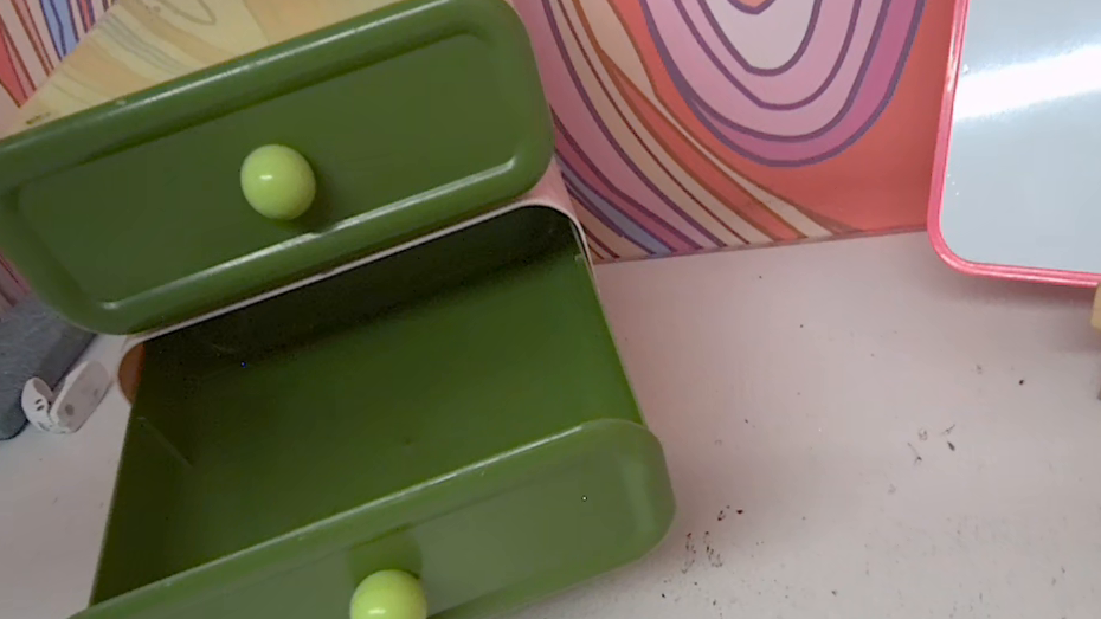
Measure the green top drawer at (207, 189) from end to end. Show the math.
Actual size ≈ 20.2 cm
Edge pixels: (9, 258), (537, 76)
Apparent size = √((537 - 9)² + (258 - 76)²) = 558 px
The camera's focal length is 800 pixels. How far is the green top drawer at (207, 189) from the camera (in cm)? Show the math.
Distance = focal length · actual size / apparent size = 800 · 20.2 / 558 = 29.0 cm
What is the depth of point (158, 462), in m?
0.33
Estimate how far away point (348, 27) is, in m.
0.28
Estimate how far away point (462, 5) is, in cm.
28.3
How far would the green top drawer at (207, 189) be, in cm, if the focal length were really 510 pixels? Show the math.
Distance = focal length · actual size / apparent size = 510 · 20.2 / 558 = 18.5 cm
